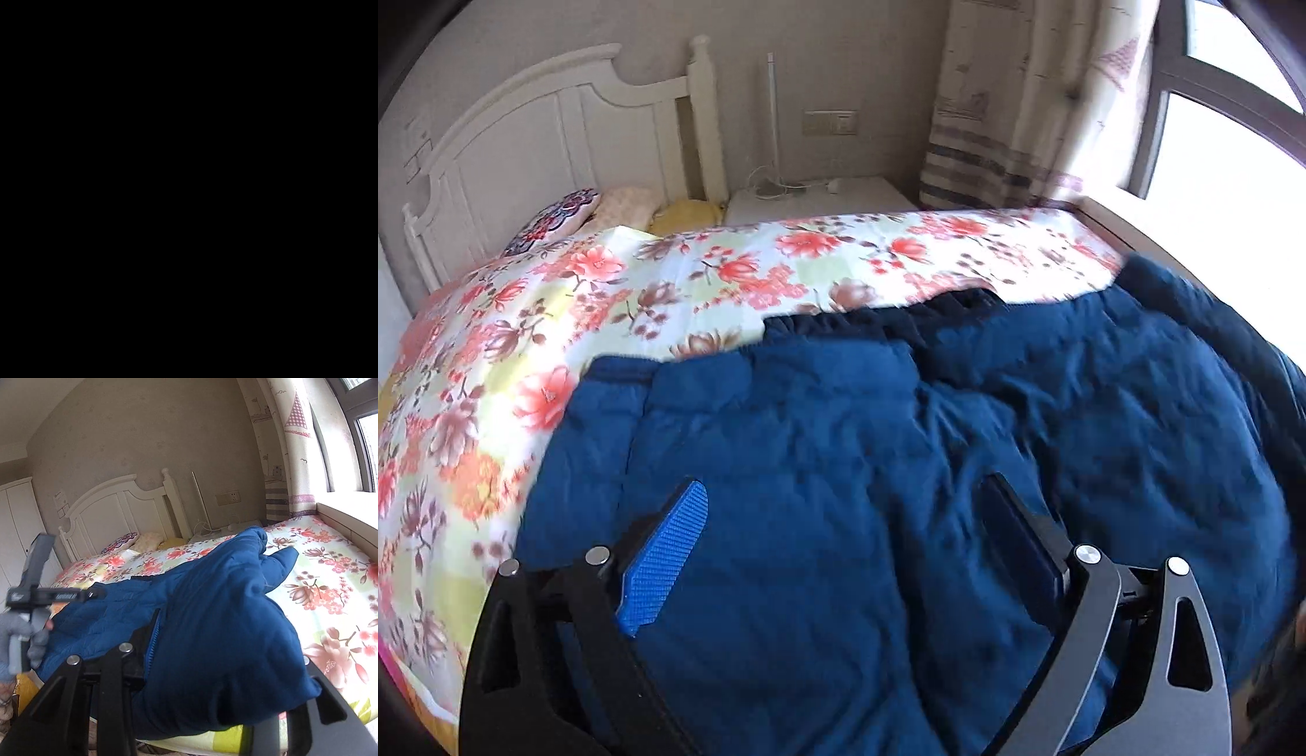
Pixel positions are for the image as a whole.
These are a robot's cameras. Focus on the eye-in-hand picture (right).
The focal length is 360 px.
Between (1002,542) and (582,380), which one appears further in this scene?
(582,380)

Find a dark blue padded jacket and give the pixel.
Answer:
(843, 407)

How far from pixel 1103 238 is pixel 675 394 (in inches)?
27.09

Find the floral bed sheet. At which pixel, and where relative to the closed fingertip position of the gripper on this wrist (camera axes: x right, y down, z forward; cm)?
(727, 262), offset (-13.3, -17.3, 24.8)

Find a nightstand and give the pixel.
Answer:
[820, 198]

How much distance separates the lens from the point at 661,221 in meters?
0.826

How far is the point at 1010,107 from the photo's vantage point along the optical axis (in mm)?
593

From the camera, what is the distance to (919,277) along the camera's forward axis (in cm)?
35.6

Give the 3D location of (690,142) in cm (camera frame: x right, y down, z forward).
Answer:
(-45.7, -71.3, 81.7)

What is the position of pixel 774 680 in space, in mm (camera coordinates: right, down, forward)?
(-28, 116, 104)

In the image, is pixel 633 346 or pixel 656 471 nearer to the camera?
pixel 656 471

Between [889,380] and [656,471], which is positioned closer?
[656,471]

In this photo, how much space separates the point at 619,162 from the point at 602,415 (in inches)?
41.98

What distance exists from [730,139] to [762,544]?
112.4 cm

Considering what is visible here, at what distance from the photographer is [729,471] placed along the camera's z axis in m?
0.164

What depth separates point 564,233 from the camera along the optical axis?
620mm

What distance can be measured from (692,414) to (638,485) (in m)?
0.051

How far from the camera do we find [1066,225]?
488mm

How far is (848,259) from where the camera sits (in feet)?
1.240

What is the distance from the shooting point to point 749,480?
0.531ft
